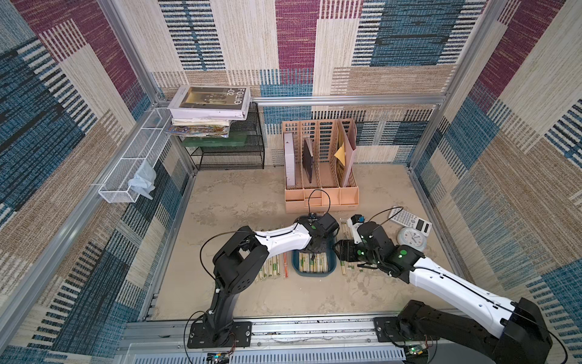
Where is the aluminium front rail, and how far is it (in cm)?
(332, 333), 76.6 cm
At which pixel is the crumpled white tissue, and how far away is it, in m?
(142, 183), 0.673 m
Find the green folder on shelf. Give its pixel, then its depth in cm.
(232, 141), 96.4 cm
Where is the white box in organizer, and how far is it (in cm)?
(289, 138), 105.8 cm
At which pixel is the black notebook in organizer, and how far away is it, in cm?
(308, 156), 103.6 cm
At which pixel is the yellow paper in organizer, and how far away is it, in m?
(340, 154), 0.903 m
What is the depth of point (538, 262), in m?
0.63
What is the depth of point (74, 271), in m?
0.60
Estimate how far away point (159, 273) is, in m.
0.94
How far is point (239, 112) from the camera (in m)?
0.82
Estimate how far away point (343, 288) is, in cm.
84.8
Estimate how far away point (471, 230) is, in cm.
87.3
